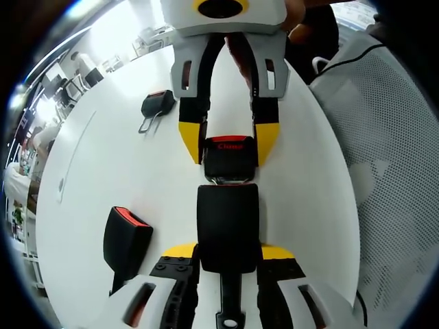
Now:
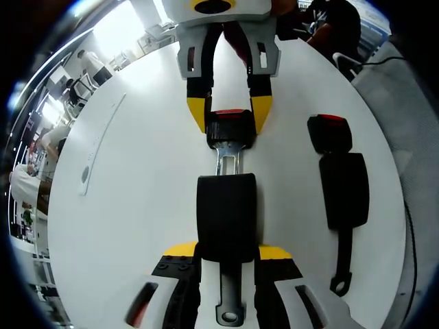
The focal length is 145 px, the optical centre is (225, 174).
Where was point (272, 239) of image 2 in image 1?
[151, 258]
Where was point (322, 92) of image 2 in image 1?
hidden
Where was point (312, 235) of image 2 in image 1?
hidden
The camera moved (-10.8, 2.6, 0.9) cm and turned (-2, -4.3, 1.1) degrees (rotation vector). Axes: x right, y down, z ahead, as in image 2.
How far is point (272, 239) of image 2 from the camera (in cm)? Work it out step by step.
Match in image 1: (151, 258)
Lens distortion: too large to triangulate
Estimated depth ≈ 11.8 cm
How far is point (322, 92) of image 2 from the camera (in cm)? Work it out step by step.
Match in image 1: hidden, so can't triangulate
Estimated depth ≈ 16.9 cm
